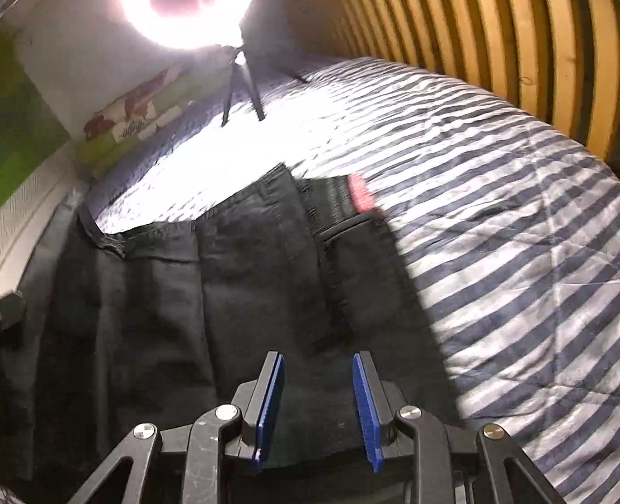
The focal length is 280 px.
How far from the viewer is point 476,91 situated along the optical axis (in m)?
0.283

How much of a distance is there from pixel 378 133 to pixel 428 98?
0.363ft

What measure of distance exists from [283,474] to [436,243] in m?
0.164

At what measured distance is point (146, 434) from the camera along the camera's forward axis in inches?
2.26

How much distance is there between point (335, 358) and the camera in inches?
5.48

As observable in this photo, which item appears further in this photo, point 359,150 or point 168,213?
point 168,213

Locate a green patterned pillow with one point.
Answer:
(135,114)

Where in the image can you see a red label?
[359,194]

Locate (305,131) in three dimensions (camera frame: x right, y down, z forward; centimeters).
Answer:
(-0.7, -15.7, 33.8)

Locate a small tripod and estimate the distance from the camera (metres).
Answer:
(254, 95), 0.438 metres

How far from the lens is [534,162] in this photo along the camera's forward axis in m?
0.178

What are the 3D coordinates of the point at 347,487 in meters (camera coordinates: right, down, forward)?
(0.017, 0.110, 0.096)

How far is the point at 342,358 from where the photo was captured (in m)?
0.138

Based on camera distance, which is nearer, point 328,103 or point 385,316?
point 385,316

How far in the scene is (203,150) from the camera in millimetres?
464

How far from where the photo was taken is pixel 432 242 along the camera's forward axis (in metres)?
0.172

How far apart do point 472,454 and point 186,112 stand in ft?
4.212

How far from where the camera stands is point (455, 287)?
0.480 ft

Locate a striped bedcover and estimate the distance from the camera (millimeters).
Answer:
(542, 268), 127 millimeters

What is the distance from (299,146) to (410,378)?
278 mm

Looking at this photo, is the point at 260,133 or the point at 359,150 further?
the point at 260,133
